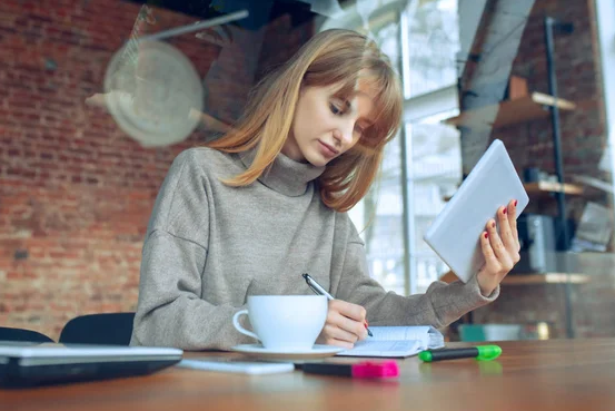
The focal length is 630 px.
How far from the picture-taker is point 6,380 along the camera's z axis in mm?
397

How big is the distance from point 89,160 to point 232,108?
1248 millimetres

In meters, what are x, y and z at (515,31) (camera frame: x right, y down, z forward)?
(1.22, -1.02, 3.69)

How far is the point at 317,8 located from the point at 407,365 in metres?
4.02

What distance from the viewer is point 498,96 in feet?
11.9

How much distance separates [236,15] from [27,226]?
2034 mm

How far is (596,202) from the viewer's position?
3278 millimetres

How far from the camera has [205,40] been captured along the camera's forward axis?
5092 mm

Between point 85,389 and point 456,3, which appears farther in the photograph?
point 456,3

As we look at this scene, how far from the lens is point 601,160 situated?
129 inches

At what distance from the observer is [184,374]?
0.52m

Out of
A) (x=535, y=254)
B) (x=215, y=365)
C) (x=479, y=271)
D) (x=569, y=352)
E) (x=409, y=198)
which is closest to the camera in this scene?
(x=215, y=365)

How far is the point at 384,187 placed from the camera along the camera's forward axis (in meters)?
4.18

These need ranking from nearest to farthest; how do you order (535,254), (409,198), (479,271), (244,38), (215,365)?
(215,365) < (479,271) < (535,254) < (409,198) < (244,38)

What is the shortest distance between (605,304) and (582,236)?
365mm

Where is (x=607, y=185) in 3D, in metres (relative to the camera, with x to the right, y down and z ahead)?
(1.54, -0.10, 3.24)

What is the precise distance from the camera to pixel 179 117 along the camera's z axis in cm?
491

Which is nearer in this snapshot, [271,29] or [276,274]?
[276,274]

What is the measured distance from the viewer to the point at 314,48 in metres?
1.31

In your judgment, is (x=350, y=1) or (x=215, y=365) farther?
(x=350, y=1)

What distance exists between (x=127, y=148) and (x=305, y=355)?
430 cm

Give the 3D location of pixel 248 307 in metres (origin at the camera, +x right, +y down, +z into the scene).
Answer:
(-0.07, 0.11, 0.70)

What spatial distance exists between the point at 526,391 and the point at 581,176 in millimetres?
3193
